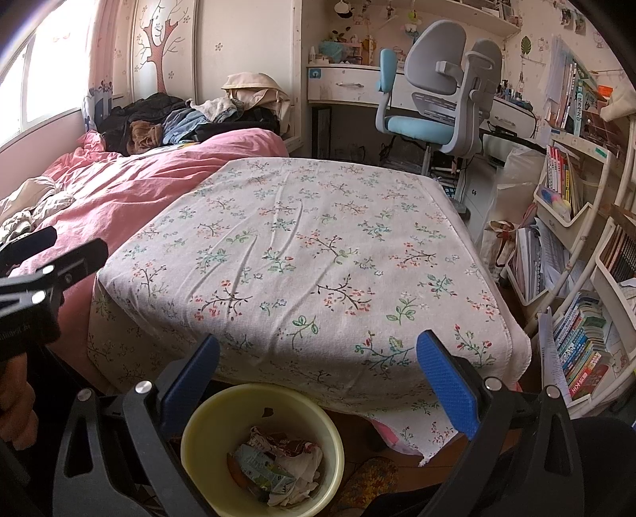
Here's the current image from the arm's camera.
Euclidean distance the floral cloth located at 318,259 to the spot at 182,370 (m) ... 0.203
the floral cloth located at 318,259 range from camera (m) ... 0.265
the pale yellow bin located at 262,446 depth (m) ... 0.371
